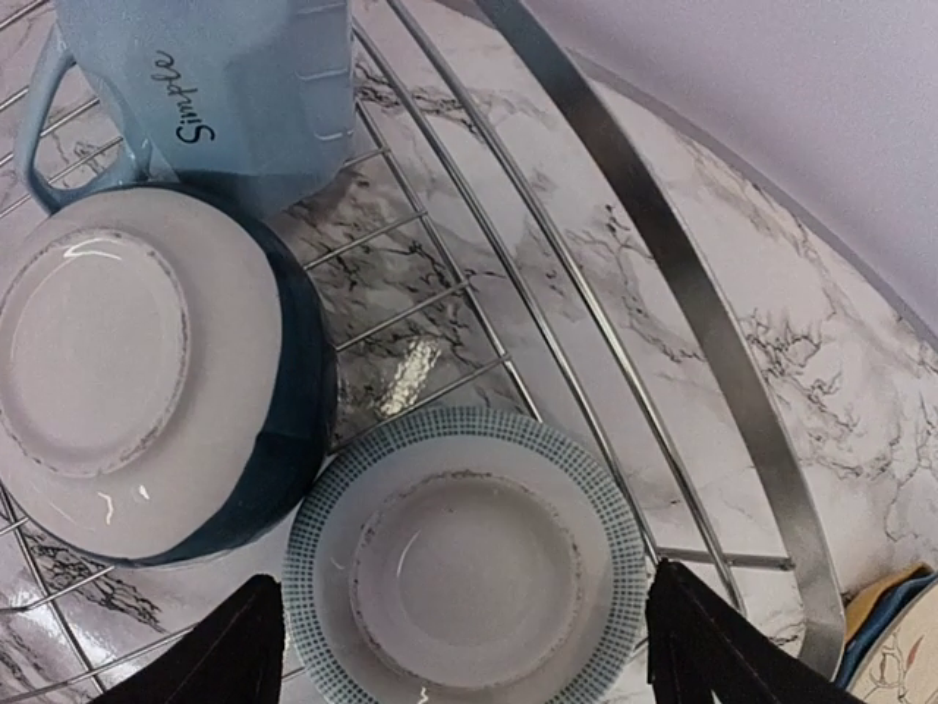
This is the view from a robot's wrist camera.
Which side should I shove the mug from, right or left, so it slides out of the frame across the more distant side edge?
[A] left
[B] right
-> A
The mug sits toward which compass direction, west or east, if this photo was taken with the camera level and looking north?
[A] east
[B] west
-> B
